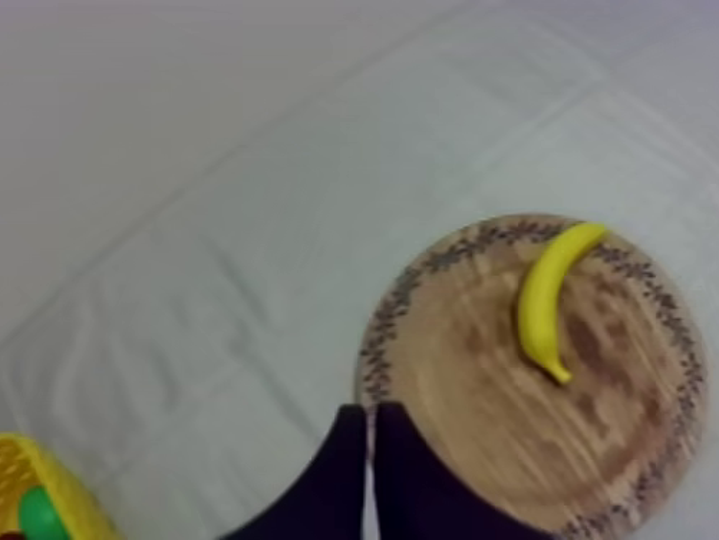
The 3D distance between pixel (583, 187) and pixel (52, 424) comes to 640 millimeters.
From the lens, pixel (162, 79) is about 522 millimeters away.
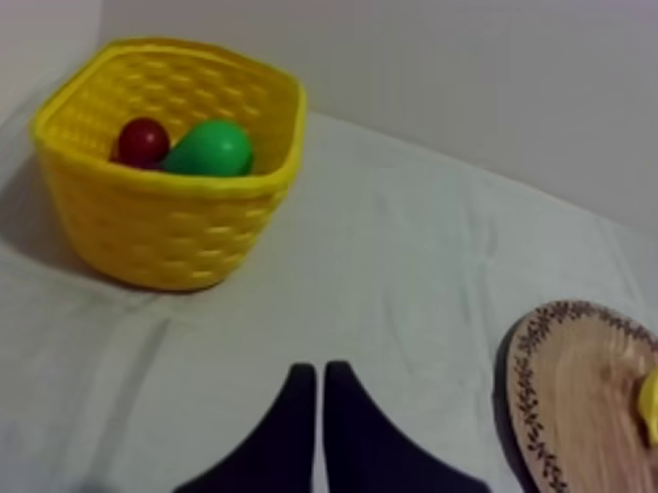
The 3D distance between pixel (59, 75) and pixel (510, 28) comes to 570 millimeters.
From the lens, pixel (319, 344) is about 366 millimeters away.
